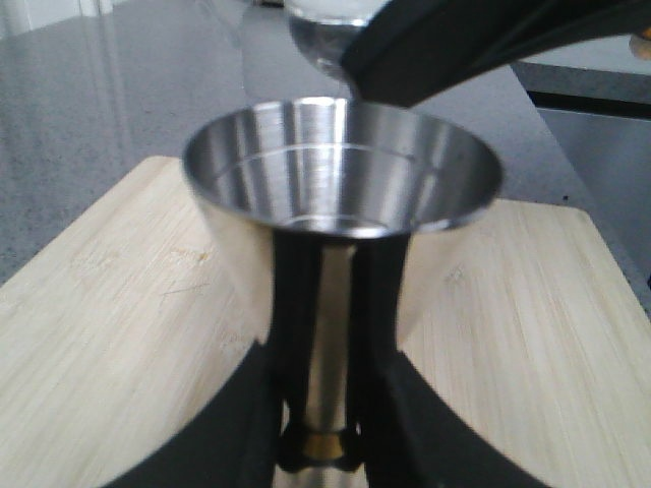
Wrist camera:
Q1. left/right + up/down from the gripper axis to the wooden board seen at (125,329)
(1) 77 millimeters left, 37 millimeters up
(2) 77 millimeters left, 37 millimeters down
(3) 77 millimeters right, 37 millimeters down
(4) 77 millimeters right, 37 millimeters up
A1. 2

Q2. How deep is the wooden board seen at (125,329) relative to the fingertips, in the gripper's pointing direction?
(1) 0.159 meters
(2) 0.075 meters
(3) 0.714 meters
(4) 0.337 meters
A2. 2

